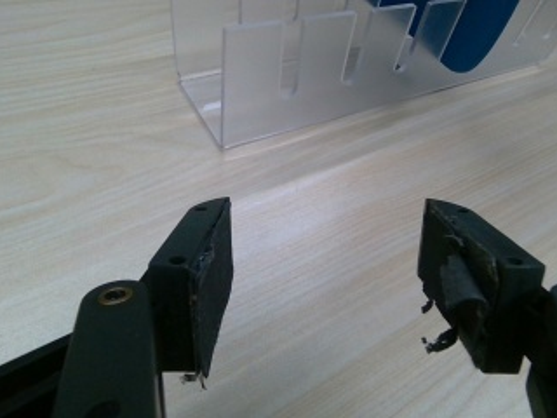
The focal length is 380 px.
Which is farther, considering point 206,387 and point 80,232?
point 80,232

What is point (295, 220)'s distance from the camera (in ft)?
0.586

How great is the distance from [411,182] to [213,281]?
15.4 centimetres

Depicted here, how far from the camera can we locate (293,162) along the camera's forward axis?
20.2cm

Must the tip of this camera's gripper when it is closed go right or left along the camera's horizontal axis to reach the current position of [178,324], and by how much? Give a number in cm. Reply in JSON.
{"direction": "left", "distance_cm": 3.4}

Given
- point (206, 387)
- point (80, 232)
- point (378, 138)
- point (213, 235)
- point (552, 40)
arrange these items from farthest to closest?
point (552, 40) > point (378, 138) > point (80, 232) > point (206, 387) > point (213, 235)

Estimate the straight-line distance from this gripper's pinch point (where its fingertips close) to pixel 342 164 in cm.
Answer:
10.0

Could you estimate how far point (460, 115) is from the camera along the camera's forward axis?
0.815ft

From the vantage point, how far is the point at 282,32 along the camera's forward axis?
6.21 inches

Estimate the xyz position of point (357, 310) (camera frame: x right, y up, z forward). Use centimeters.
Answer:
(3.3, -4.2, 15.4)

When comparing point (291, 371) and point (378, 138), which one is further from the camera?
point (378, 138)

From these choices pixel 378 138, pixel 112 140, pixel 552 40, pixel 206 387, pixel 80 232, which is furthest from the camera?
pixel 552 40

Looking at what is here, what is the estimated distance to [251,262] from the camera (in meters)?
0.162

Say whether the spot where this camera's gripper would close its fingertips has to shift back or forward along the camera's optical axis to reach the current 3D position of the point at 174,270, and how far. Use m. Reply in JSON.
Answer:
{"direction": "back", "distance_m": 0.042}

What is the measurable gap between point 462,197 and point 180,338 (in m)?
0.179

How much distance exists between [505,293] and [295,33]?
137 mm

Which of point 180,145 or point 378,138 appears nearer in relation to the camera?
point 180,145

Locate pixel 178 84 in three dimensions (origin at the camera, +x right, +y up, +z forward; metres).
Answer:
(-0.060, 0.075, 0.229)

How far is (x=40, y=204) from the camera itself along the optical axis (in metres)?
0.166

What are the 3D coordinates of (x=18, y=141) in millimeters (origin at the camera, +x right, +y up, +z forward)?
(-125, 32, 186)

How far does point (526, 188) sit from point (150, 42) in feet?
0.828

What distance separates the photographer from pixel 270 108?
191 millimetres

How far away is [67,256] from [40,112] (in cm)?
9.2

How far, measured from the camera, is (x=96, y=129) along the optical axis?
7.77 inches

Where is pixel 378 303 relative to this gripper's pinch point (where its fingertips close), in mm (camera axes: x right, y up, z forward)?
(27, -34, 46)

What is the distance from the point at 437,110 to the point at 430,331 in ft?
0.519

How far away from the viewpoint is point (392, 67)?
21.4 cm
